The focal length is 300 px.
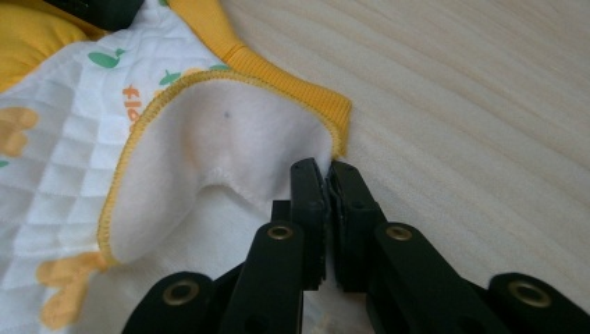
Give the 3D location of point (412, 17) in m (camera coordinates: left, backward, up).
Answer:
(-0.054, -0.139, 0.069)

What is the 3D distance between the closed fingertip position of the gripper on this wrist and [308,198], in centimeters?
3.6

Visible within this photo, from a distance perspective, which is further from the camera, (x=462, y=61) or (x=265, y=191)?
(x=462, y=61)

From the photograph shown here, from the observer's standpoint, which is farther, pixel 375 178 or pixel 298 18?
pixel 298 18

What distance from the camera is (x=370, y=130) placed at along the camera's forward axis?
0.407 ft

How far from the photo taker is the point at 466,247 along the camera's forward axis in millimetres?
107

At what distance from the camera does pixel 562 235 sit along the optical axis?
0.345ft

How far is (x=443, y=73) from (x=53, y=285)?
0.514ft

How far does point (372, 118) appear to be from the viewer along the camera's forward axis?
0.13m

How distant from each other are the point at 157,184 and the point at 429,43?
0.12 metres

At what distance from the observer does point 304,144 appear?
0.10 meters

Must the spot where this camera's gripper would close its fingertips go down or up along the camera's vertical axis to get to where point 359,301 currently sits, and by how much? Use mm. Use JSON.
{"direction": "down", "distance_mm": 40}

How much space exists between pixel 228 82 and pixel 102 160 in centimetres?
5.6

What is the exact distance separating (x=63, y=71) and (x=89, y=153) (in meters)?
0.04

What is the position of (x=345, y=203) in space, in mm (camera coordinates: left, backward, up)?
(-13, -75, -9)

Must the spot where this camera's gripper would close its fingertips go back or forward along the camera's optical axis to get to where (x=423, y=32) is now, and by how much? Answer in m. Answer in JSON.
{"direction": "forward", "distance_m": 0.023}

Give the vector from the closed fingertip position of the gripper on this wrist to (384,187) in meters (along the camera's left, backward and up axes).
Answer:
(-0.026, -0.004, -0.001)

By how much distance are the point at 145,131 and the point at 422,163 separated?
9.8 centimetres

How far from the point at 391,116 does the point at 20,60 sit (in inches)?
5.86

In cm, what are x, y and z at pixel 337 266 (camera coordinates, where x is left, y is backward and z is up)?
(-1.1, -7.9, -2.6)

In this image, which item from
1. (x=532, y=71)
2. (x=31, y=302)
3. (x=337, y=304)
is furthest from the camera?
(x=532, y=71)

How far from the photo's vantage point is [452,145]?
119mm

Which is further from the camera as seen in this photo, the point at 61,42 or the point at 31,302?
the point at 61,42

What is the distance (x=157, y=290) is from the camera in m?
0.06

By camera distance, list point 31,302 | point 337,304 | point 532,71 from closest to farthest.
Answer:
point 31,302 → point 337,304 → point 532,71

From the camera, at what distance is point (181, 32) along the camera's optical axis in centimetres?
11.0

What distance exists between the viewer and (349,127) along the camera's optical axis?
125 mm
